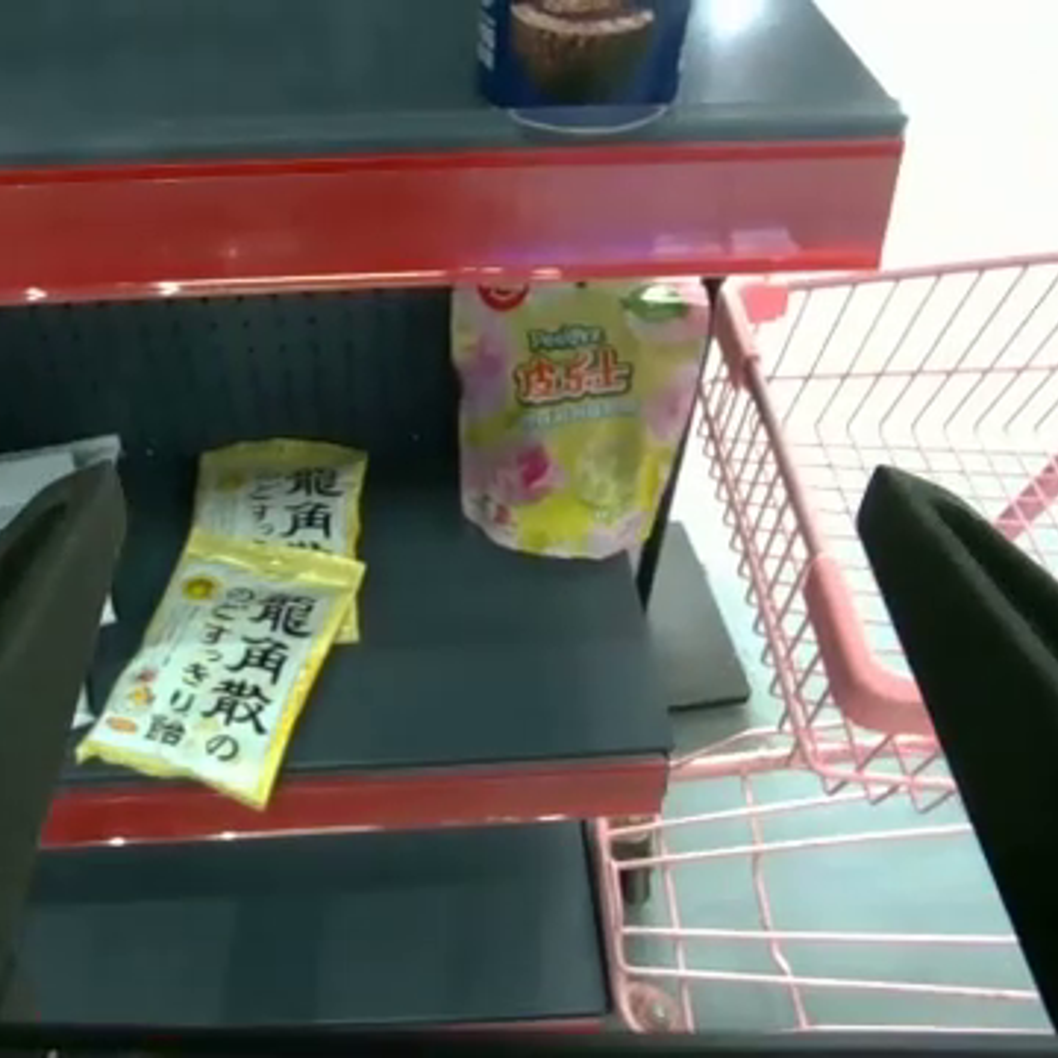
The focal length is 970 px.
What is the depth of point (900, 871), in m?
1.089
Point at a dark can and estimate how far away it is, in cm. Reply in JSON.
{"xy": [577, 57], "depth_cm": 27.9}
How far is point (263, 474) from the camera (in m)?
0.753
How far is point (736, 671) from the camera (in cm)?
128.6
